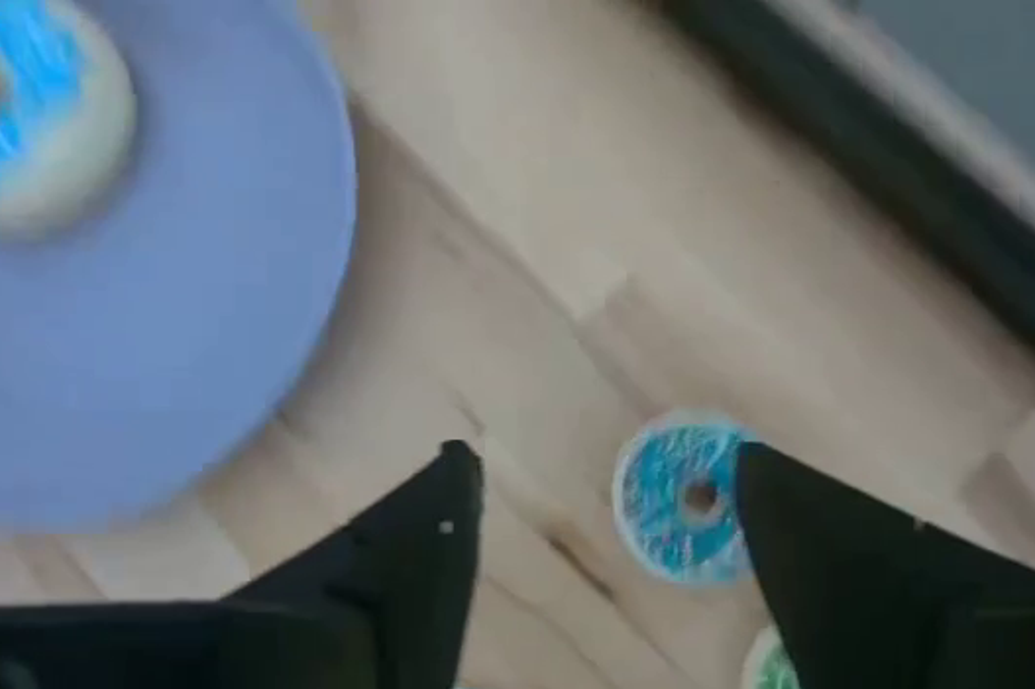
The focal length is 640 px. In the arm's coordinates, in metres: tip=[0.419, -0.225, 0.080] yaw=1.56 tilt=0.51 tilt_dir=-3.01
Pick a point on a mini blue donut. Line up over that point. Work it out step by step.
Mini blue donut: pixel (682, 501)
Spot straight below the gripper: (599, 462)
Error right in the image ≈ 0.023 m
Error up in the image ≈ -0.011 m
Image right, in the arm's axes = (cos(yaw), sin(yaw)) = (cos(1.56), sin(1.56)) = (0.011, 1.000)
Image up, in the arm's axes = (-sin(yaw), cos(yaw)) = (-1.000, 0.011)
Move = error right * image right + error up * image up = 0.023 * (0.011, 1.000) + (-0.011) * (-1.000, 0.011) = (0.011, 0.023) m
Goal = tip + move = (0.419, -0.225) + (0.011, 0.023) = (0.430, -0.202) m
Distance to move = sqrt(0.011^2 + 0.023^2) = 0.025 m
Lined up before moving (within 0.02 m)? 0.025 >= 0.02, so no
